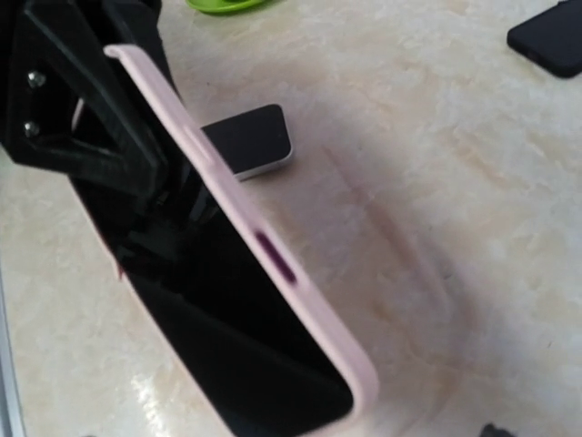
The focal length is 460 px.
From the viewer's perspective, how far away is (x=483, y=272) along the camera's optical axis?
0.901ft

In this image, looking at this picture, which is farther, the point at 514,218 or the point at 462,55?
the point at 462,55

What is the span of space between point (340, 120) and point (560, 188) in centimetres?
17.9

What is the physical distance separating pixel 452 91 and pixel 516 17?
13.0cm

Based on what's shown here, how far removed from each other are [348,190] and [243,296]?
0.210m

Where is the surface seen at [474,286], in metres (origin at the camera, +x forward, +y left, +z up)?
(0.271, -0.115, -0.041)

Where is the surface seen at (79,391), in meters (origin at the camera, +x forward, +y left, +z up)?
(0.291, 0.142, -0.118)

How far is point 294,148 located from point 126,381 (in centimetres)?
21.5

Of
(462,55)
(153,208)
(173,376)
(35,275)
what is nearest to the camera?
(153,208)

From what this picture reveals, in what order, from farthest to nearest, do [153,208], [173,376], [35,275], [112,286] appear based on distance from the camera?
1. [35,275]
2. [112,286]
3. [173,376]
4. [153,208]

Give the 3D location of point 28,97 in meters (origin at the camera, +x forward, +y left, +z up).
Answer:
(0.154, 0.095, 0.044)

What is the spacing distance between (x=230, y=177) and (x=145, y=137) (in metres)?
0.031

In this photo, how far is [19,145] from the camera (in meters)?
0.166

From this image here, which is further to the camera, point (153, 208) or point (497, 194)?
point (497, 194)

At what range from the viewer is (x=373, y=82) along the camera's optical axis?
39.6 centimetres

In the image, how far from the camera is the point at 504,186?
0.306 m

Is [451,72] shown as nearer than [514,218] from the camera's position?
No

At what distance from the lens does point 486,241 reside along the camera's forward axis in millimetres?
286

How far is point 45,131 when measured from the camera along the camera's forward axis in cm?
16.6

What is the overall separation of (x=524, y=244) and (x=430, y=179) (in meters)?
0.081

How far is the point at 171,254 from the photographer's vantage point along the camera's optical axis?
0.156 m

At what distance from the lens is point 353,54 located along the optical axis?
426 mm

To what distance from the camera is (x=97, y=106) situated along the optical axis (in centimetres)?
14.5
